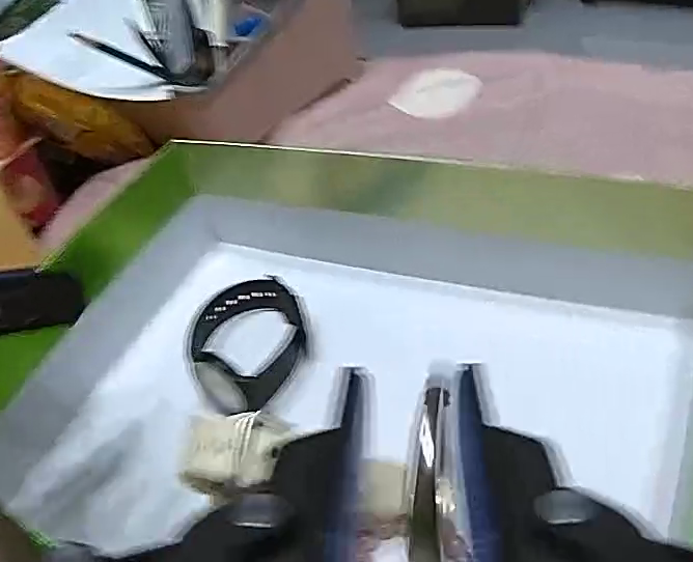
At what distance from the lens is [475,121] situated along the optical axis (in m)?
0.421

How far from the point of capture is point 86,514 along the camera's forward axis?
0.842 ft

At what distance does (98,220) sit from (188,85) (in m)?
0.180

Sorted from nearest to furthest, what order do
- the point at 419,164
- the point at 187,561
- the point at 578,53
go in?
1. the point at 187,561
2. the point at 419,164
3. the point at 578,53

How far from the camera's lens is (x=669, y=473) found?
0.681 ft

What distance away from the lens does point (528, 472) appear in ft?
0.291

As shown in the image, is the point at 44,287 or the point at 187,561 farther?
the point at 44,287

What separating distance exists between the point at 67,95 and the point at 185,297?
0.659 feet

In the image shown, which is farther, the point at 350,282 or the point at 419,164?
the point at 350,282

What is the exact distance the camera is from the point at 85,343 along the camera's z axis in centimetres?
30.1

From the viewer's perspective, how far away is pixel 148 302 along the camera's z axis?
13.23 inches

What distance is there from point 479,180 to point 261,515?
20.2 cm

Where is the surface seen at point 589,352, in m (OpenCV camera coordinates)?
(0.104, 0.032, 0.259)

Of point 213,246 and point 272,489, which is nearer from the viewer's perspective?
point 272,489

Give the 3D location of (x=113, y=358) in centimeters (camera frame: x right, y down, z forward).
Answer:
(-12.3, 4.2, 31.9)

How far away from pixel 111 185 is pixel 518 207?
0.993 ft

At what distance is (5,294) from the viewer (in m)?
0.180

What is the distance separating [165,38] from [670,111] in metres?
0.371

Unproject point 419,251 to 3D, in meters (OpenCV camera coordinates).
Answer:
(0.035, -0.014, 0.303)

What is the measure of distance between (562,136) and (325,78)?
20.5 cm

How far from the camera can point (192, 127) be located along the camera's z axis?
437 mm

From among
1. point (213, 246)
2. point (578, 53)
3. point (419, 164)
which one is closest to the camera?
point (419, 164)

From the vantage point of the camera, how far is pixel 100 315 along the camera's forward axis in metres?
0.307
